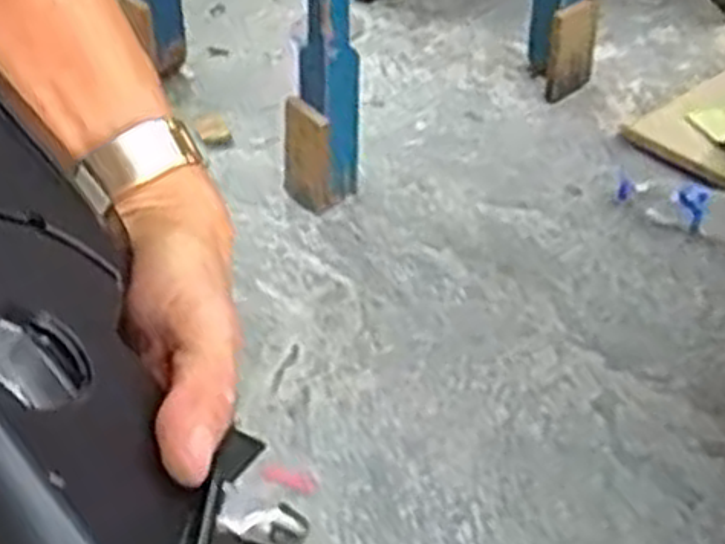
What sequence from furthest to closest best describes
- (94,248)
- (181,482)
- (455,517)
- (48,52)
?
(455,517), (48,52), (94,248), (181,482)

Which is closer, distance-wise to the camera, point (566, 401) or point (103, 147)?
point (103, 147)

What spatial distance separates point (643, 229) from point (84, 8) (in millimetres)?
1187

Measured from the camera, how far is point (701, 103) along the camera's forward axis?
160.8cm

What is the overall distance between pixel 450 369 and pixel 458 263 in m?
0.186

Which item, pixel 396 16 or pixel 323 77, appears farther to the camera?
pixel 396 16

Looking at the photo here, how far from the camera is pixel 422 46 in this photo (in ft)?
6.055

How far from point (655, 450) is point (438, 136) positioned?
2.154ft

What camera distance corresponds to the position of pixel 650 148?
5.136ft

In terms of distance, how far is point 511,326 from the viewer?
1.307 m

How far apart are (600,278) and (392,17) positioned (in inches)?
29.58

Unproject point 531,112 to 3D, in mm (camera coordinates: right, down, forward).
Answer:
(270, -256, 1674)

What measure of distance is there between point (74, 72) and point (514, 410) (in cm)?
92.4

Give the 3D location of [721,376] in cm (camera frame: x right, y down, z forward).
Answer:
(43.0, 12.6, 126.3)

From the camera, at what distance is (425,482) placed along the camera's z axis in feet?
3.732

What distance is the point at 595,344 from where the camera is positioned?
1.291 m

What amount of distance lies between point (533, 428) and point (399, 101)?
703 mm

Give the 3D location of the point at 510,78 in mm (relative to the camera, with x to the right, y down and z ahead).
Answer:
(246, -324, 1749)

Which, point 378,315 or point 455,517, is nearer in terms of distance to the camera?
point 455,517

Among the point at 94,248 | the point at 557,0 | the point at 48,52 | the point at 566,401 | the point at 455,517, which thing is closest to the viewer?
the point at 94,248

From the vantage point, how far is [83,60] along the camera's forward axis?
364mm

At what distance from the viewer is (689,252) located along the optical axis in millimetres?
1424

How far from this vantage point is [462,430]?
118.9 centimetres
